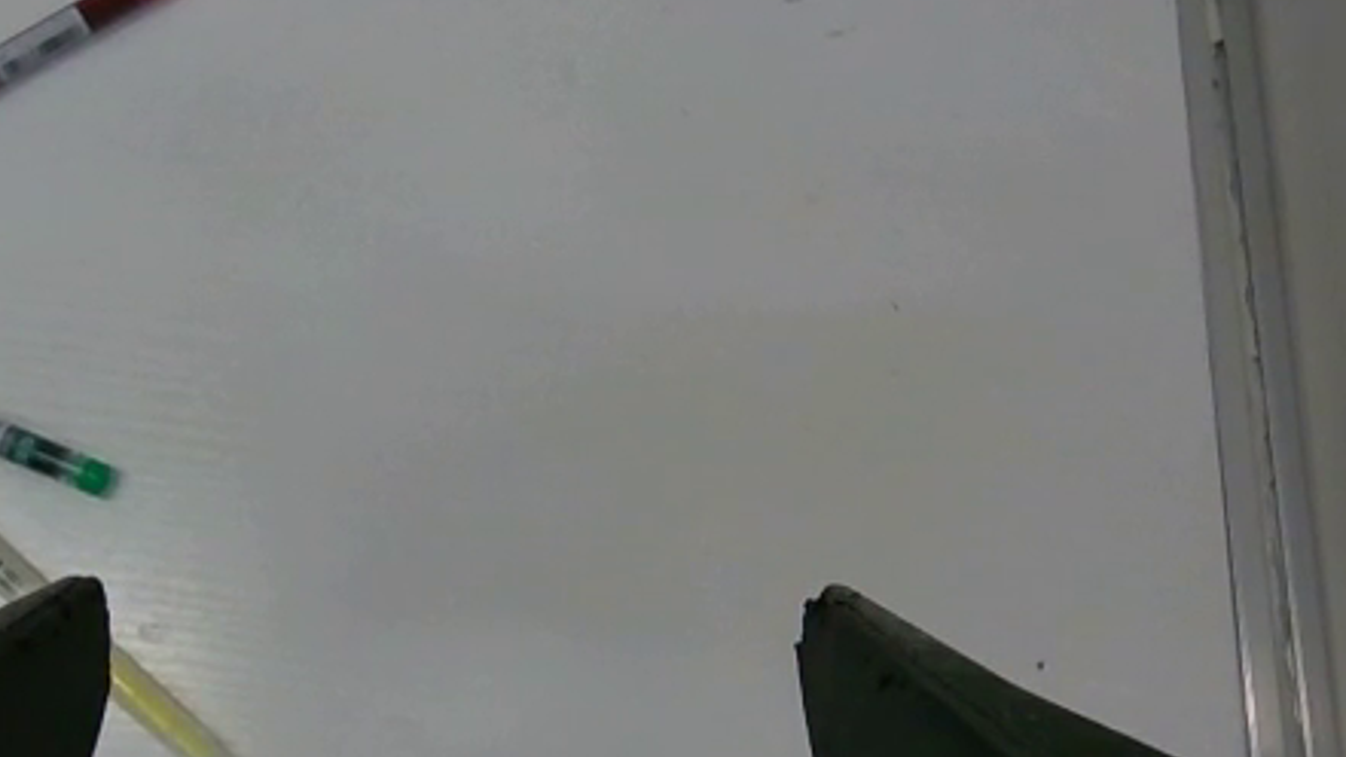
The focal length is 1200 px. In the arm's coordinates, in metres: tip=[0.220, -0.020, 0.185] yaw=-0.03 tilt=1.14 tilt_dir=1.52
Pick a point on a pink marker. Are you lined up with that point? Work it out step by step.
Pink marker: pixel (105, 4)
Spot straight below the gripper: (454, 700)
Gap right in the image ≈ -0.108 m
Gap up in the image ≈ 0.205 m
Image right, in the arm's axes = (cos(yaw), sin(yaw)) = (cos(-0.03), sin(-0.03)) = (1.000, -0.030)
Image up, in the arm's axes = (-sin(yaw), cos(yaw)) = (0.030, 1.000)
Move = gap right · image right + gap up · image up = -0.108 · (1.000, -0.030) + 0.205 · (0.030, 1.000) = (-0.102, 0.208) m
Target = tip + move = (0.220, -0.020) + (-0.102, 0.208) = (0.118, 0.188) m
Length of the move = √((-0.102)² + 0.208²) = 0.232 m
Lined up (within 0.02 m)? 0.232 ≥ 0.02, so no
